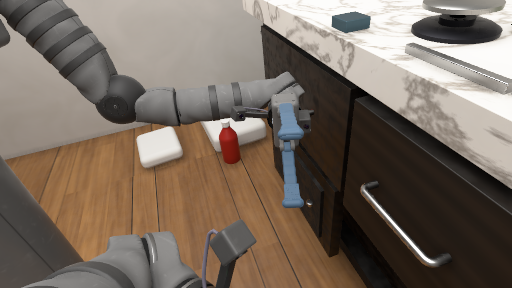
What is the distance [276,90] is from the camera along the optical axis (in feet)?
1.996

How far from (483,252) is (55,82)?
225.8 cm

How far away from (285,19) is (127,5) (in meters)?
1.361

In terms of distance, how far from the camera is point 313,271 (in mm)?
1192

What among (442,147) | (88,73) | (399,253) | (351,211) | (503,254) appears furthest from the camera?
(351,211)

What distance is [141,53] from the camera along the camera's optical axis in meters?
1.963

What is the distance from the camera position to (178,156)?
1.845 m

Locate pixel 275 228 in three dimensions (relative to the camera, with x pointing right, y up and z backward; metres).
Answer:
(0.091, -0.396, -1.378)

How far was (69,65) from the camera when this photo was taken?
51.3 centimetres

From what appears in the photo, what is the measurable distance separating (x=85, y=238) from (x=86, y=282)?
1.511 metres

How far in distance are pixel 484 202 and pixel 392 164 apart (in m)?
0.171

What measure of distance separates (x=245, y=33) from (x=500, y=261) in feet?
6.586

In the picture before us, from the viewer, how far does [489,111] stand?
13.92 inches

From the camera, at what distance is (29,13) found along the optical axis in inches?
18.71

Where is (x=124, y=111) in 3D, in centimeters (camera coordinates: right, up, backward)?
(-25.1, 6.2, -56.2)

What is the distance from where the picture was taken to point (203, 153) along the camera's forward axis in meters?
1.897

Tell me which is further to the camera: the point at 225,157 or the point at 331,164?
the point at 225,157

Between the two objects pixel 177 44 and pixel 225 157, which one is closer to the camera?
pixel 225 157

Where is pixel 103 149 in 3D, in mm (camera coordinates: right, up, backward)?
(-1060, -38, -2046)

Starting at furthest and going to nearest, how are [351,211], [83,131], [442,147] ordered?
[83,131], [351,211], [442,147]

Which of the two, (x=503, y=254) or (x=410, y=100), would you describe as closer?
(x=503, y=254)

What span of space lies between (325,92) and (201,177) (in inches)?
44.50

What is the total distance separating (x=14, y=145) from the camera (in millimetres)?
2029
